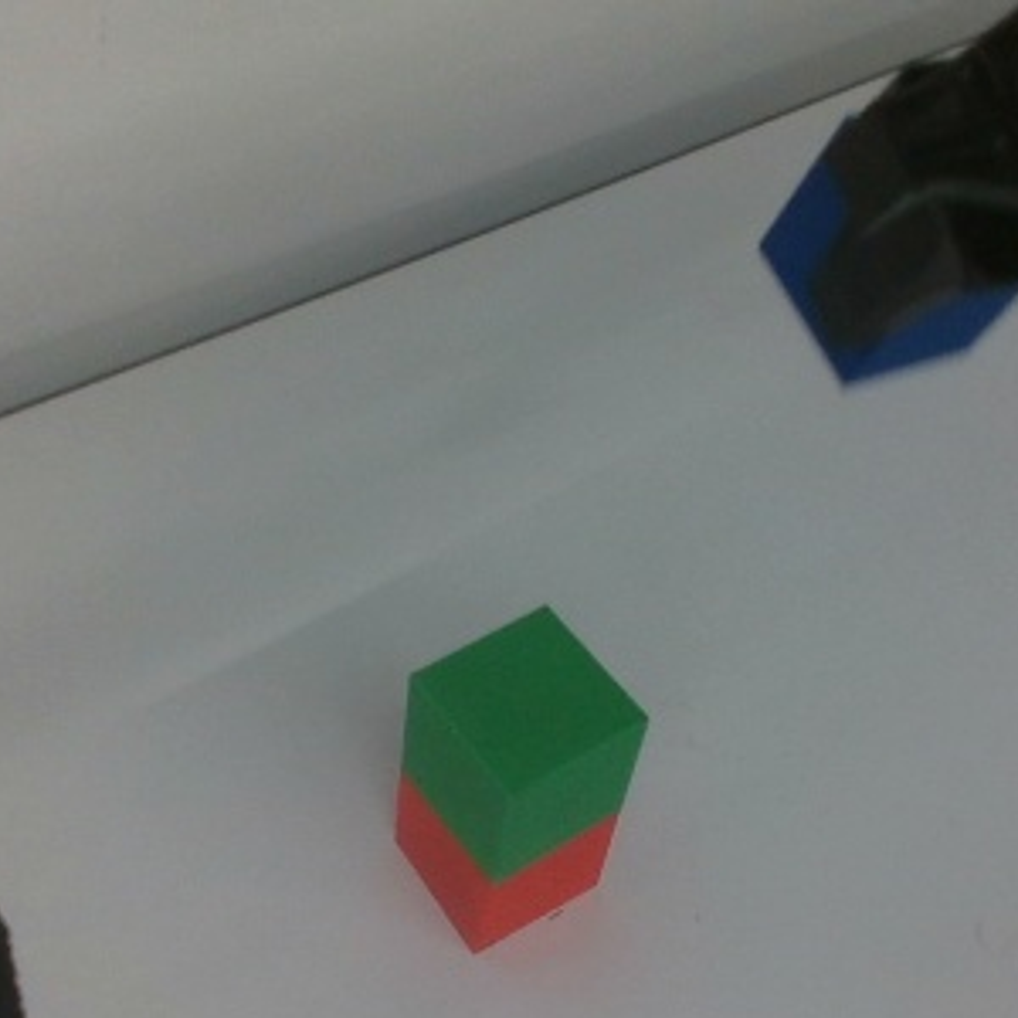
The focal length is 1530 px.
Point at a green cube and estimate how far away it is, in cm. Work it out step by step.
Pixel: (524, 717)
Opposite edges: (425, 797), (615, 683)
Size in pixels = √((615 - 425)² + (797 - 683)²) = 222 px
Physical size ≈ 6.7 cm
Depth = focal length · physical size / size in pixels = 1530 · 6.7 / 222 = 46.2 cm
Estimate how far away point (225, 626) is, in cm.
55.5
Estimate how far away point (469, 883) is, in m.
0.46
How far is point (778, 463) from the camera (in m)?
0.64
